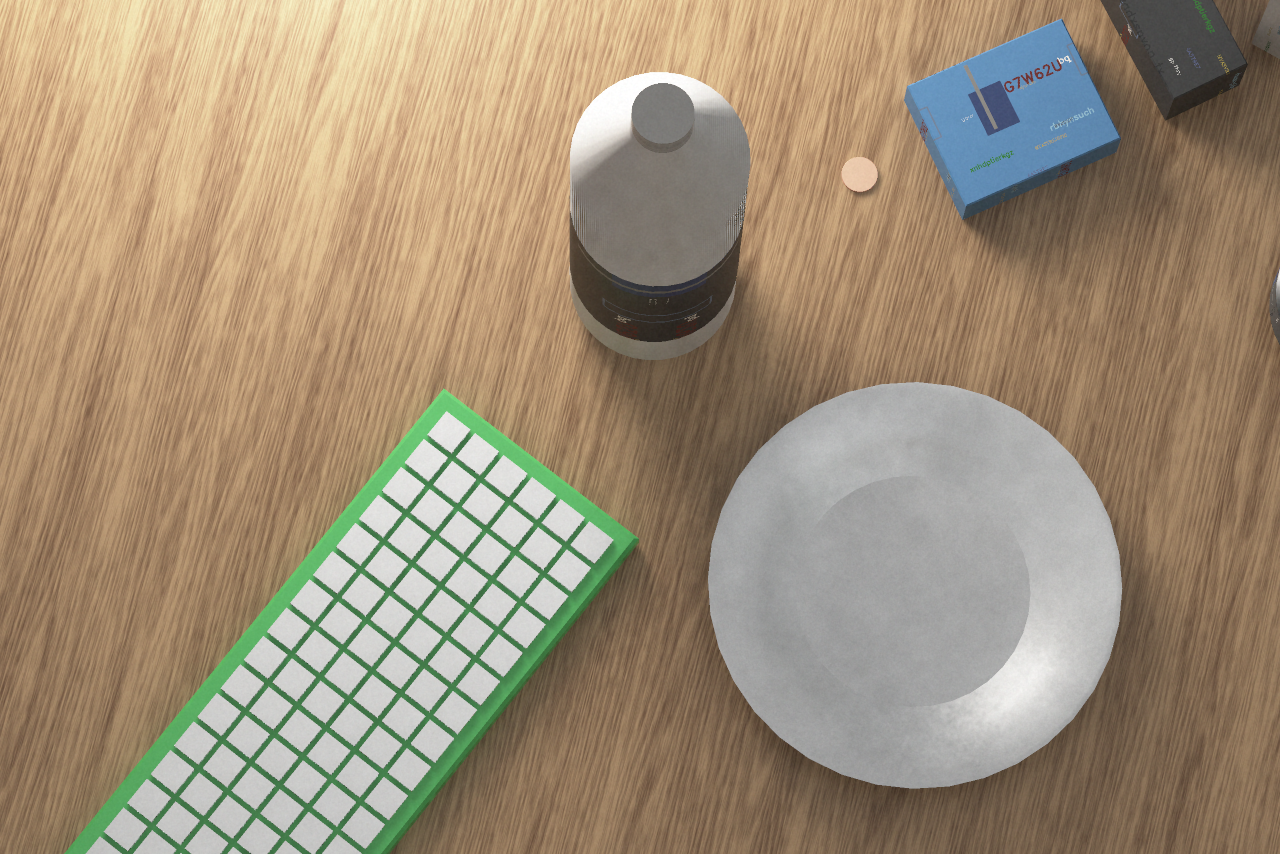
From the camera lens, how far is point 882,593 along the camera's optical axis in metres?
2.778

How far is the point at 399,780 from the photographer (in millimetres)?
2739

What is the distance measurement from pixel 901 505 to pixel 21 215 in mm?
490

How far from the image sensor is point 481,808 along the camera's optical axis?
2.753 metres

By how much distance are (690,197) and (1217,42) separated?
1.268ft

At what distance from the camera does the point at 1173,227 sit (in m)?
2.829

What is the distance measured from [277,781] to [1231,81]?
2.054ft

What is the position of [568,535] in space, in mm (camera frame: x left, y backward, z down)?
(37, -2769, 56)

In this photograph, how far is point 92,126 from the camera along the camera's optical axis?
2.833 m

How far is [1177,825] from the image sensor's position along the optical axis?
2756mm

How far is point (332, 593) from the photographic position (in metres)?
2.764

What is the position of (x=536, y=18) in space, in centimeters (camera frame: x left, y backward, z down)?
(5.5, -285.0, -21.9)

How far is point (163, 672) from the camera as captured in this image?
2.767 metres

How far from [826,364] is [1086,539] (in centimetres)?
16.7

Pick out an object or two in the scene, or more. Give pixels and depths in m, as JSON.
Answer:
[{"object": "coin", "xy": [859, 174], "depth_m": 2.831}, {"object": "box", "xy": [1012, 119], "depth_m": 2.812}]
